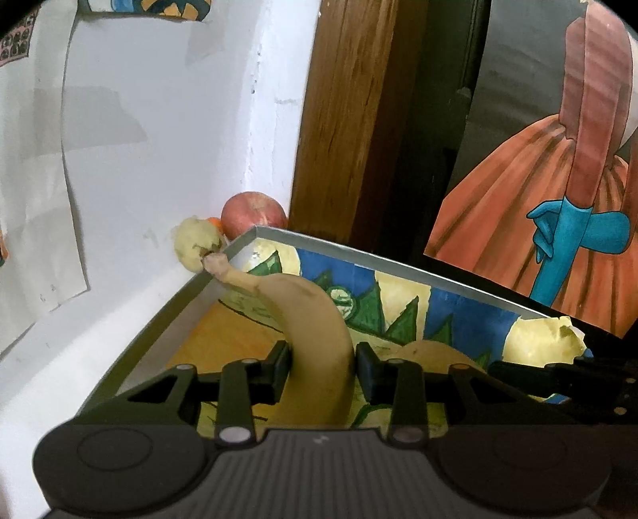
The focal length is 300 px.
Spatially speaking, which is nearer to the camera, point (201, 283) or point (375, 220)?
point (201, 283)

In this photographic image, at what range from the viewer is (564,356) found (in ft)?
0.69

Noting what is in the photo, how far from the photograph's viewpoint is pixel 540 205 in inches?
15.79

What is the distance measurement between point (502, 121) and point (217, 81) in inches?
16.47

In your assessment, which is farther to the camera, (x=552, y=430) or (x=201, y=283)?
(x=201, y=283)

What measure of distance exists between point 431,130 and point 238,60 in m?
0.32

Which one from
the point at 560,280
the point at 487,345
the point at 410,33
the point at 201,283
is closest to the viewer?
the point at 201,283

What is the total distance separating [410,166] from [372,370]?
1.452 feet

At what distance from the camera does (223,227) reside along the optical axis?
0.919ft

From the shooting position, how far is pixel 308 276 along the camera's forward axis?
0.27 metres

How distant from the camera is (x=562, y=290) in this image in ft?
1.48

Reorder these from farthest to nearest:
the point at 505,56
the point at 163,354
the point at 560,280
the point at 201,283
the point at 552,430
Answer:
the point at 560,280
the point at 505,56
the point at 201,283
the point at 163,354
the point at 552,430

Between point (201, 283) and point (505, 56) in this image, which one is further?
point (505, 56)

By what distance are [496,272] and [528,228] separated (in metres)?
0.11

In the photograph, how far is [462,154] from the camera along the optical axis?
1.375 ft

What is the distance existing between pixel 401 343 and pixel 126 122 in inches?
10.90

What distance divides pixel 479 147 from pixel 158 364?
0.51 meters

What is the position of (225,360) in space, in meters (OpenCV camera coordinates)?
(-0.066, 0.056, 0.187)

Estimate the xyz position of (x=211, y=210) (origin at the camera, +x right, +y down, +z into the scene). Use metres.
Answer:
(-0.122, -0.074, 0.306)

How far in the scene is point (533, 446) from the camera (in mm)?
45

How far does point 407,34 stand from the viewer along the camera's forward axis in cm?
24.8

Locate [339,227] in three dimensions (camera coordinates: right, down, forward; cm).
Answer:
(2.0, -5.7, 33.3)

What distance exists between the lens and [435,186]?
468 mm
